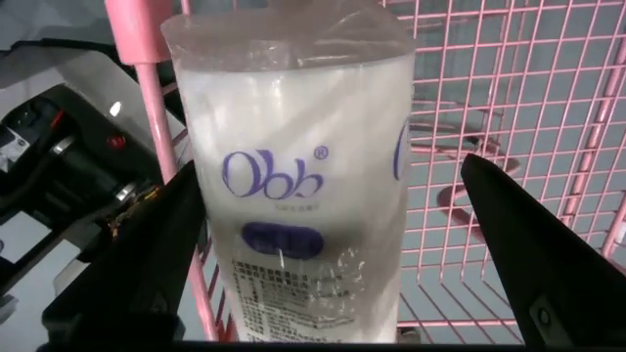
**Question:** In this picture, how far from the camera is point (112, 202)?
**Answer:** 715 mm

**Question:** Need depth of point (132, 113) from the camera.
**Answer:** 603 mm

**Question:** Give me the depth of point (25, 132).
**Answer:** 640 mm

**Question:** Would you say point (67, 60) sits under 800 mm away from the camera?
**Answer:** yes

